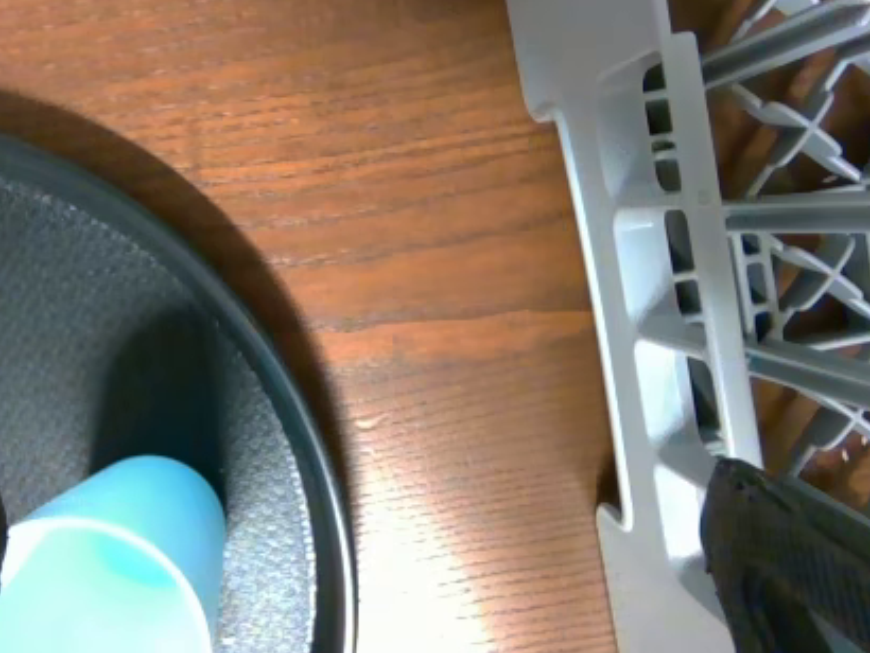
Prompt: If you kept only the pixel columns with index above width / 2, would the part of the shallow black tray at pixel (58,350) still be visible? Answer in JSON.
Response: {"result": "no"}

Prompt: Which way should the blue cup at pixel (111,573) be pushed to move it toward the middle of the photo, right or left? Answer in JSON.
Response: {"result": "right"}

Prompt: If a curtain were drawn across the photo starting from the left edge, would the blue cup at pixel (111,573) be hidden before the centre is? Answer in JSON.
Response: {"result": "yes"}

